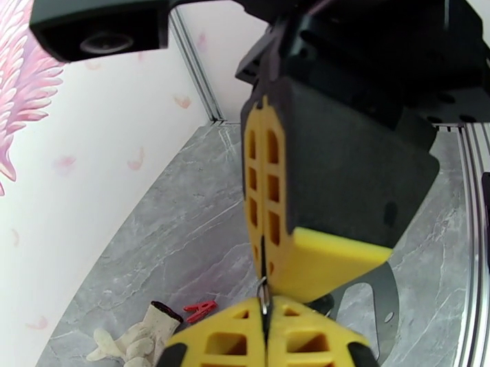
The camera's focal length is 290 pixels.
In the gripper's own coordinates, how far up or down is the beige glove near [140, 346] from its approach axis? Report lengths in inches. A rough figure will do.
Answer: Move 12 inches down.
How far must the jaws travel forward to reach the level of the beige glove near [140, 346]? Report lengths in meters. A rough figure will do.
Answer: Something like 0.11 meters.
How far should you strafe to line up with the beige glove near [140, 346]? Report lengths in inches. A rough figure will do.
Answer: 8 inches to the left.
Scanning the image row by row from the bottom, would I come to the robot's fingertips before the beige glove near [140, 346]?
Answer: No.
